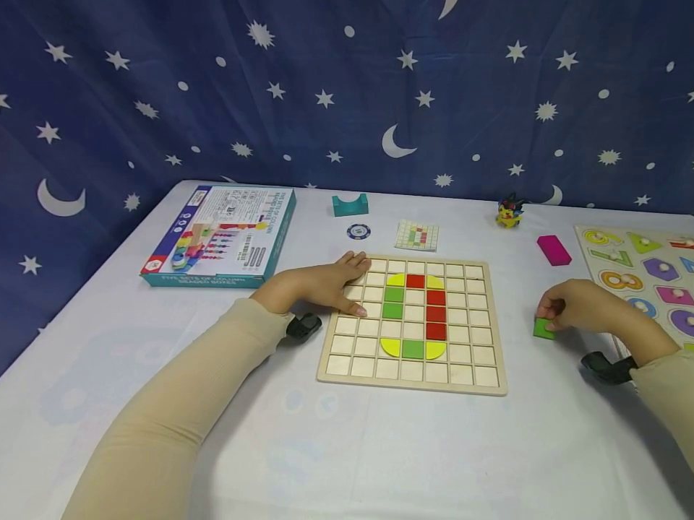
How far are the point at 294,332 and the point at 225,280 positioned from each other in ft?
0.483

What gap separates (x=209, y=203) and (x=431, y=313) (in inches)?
16.26

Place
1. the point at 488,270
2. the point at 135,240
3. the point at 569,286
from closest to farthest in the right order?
1. the point at 569,286
2. the point at 488,270
3. the point at 135,240

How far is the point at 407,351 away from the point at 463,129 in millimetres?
396

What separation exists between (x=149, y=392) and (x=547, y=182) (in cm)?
67.2

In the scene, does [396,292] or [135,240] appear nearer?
[396,292]

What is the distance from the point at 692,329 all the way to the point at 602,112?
37.1 cm

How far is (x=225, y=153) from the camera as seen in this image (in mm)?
641

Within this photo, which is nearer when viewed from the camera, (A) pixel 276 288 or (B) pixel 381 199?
(A) pixel 276 288

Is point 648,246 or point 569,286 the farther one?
point 648,246

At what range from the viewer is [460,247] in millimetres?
547

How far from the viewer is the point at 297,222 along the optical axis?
2.016ft

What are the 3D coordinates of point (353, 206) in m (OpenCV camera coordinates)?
(0.012, -0.103, 0.606)

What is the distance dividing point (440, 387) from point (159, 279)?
406 mm

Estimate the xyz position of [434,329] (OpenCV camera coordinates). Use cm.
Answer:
(11.5, 10.2, 44.2)

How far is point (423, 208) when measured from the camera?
2.054 feet

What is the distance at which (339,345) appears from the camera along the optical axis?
43.5 centimetres

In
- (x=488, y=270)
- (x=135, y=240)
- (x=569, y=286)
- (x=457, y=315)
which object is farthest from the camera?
(x=135, y=240)

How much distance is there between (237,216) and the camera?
1.886 feet

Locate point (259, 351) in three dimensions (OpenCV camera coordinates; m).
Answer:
(-0.090, 0.106, 0.374)

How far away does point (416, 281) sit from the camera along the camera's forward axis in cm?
50.1

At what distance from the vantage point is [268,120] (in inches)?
22.43

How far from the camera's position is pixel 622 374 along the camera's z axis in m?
0.330
